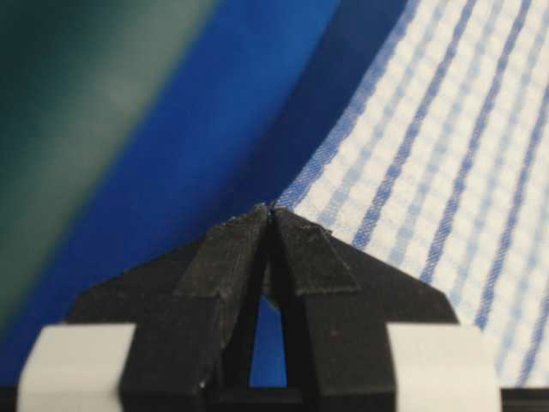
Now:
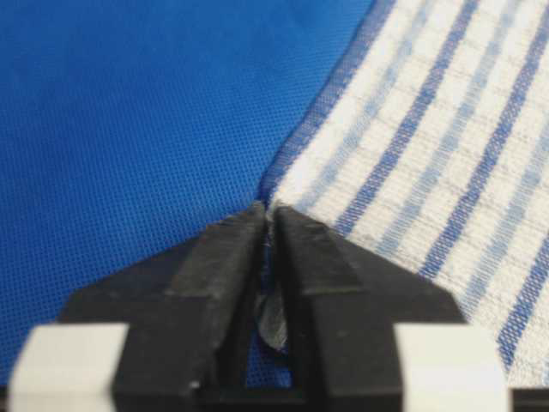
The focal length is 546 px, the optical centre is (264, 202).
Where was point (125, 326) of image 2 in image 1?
on the gripper
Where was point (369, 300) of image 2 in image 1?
on the gripper
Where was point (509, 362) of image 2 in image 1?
out of view
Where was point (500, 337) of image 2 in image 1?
out of view
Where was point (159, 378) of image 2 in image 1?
on the gripper
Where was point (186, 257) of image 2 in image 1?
on the gripper
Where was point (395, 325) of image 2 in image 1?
on the gripper
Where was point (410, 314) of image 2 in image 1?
on the gripper
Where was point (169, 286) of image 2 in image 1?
on the gripper
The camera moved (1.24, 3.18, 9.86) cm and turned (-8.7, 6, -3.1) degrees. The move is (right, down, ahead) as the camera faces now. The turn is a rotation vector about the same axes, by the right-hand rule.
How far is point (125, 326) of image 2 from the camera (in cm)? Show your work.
Match in image 1: it moves with the camera, so can't triangulate
Estimated depth: about 7.7 cm
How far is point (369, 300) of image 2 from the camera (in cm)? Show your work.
Match in image 1: it moves with the camera, so can't triangulate
Estimated depth: about 8.1 cm
